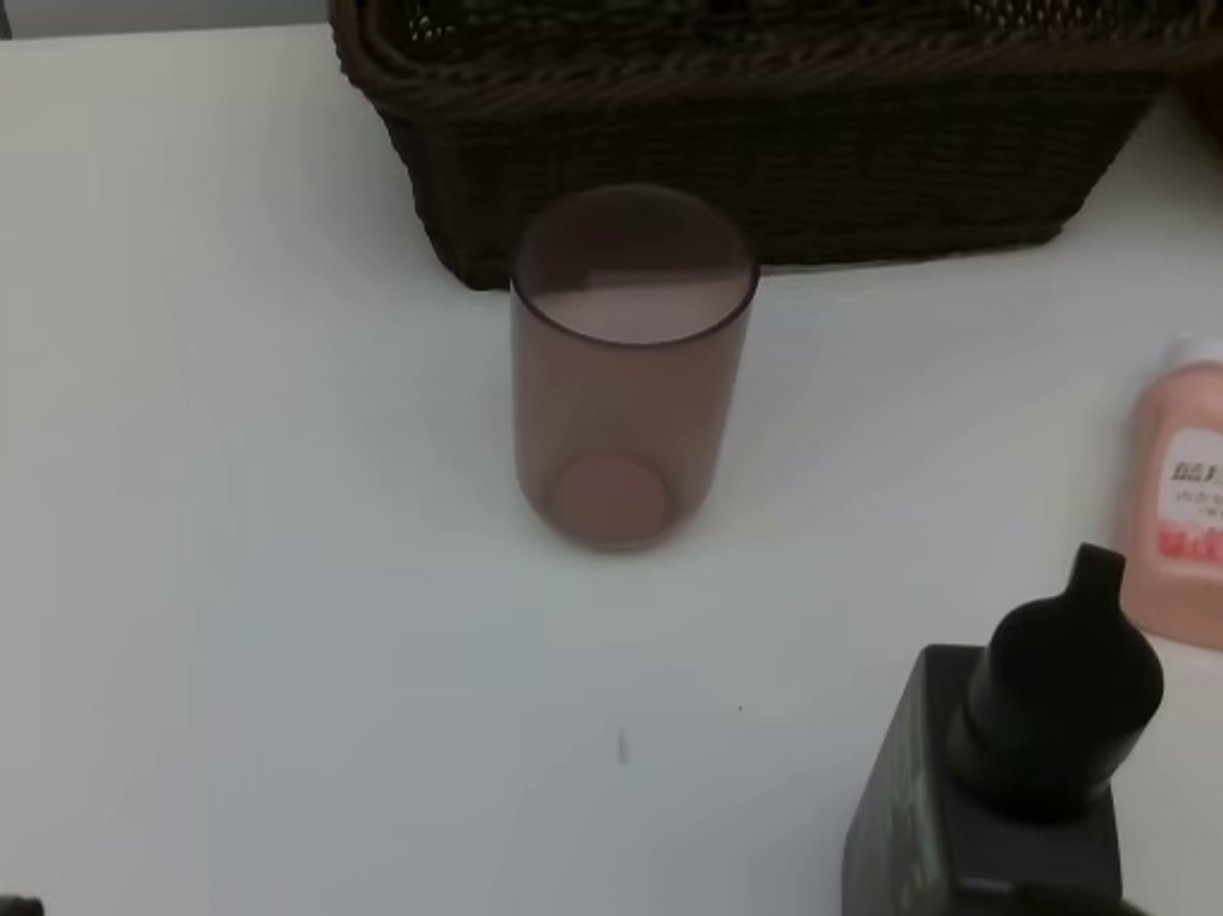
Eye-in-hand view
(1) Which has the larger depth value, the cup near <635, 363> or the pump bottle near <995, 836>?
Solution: cup
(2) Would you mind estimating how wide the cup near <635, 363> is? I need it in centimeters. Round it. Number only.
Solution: 6
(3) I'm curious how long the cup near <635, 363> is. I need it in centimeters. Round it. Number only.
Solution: 11
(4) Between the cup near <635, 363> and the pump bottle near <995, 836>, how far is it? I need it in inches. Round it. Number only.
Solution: 6
